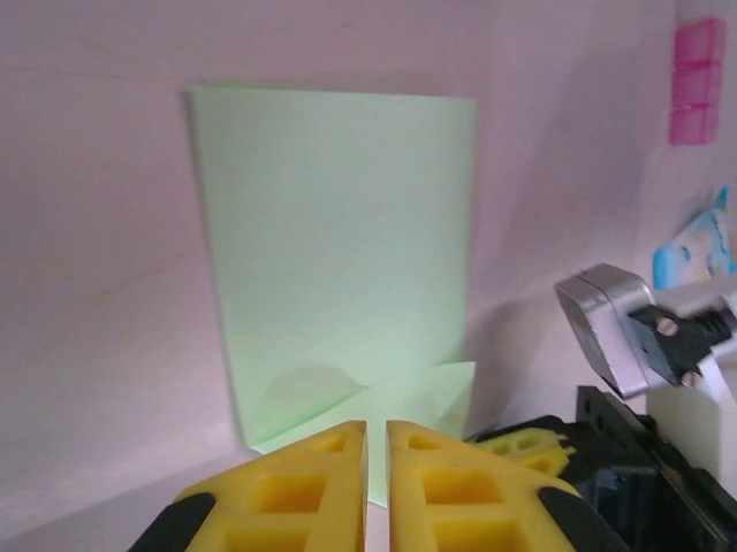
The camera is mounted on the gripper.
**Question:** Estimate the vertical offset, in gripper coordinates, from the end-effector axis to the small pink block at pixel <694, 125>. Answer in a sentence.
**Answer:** For the arm to point straight at the small pink block at pixel <694, 125>, its up/down shift in the gripper's own frame is 0.027 m up.

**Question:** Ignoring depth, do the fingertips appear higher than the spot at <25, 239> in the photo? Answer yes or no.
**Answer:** No.

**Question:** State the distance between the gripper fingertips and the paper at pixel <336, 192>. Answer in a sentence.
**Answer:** The fingertips are 0.080 m from the paper at pixel <336, 192>.

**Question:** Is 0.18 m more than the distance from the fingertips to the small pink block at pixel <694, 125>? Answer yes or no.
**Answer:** No.

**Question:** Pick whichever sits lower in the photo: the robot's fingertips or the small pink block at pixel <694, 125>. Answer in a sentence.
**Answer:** In the photo, the robot's fingertips appear lower than the small pink block at pixel <694, 125>.

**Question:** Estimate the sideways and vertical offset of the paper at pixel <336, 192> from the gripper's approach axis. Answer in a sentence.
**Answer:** In the gripper frame, pointing the fingers straight at the paper at pixel <336, 192> calls for a shift of 0.012 m left and 0.033 m up.

